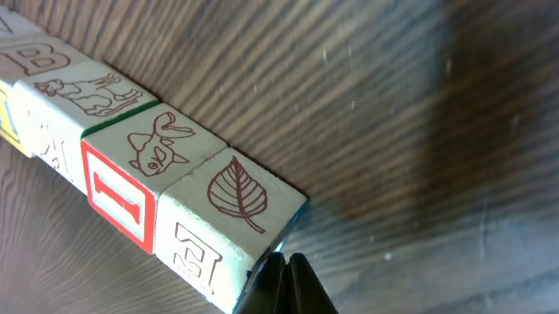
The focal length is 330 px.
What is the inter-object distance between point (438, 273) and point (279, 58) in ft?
0.241

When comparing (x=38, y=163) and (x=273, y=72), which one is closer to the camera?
(x=273, y=72)

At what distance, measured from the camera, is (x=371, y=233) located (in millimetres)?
95

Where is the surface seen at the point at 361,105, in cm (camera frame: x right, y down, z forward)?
(2.0, -1.3, 7.9)

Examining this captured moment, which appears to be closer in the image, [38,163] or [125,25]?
[125,25]

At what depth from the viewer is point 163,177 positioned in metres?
0.092

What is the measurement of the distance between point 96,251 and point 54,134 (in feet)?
0.476

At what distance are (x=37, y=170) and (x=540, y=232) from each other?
0.821ft

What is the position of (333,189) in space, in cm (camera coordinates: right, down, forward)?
(1.6, 0.9, 9.5)

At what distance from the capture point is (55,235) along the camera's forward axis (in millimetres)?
248

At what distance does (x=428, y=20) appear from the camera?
6.3 centimetres

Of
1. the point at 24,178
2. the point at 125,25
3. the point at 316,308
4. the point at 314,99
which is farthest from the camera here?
the point at 24,178

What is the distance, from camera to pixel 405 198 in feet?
0.277

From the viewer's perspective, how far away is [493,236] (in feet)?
0.252

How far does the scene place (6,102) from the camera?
0.108m

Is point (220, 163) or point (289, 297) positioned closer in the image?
point (289, 297)

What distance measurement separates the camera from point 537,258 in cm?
7.4

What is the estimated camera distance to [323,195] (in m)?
0.098

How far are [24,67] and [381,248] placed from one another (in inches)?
5.13

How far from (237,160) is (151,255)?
107 mm

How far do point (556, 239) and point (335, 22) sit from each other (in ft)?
0.225

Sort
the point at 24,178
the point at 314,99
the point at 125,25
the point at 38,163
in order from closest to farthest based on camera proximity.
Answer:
the point at 314,99 < the point at 125,25 < the point at 38,163 < the point at 24,178

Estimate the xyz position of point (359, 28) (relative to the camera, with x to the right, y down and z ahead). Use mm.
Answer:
(18, -28, 71)
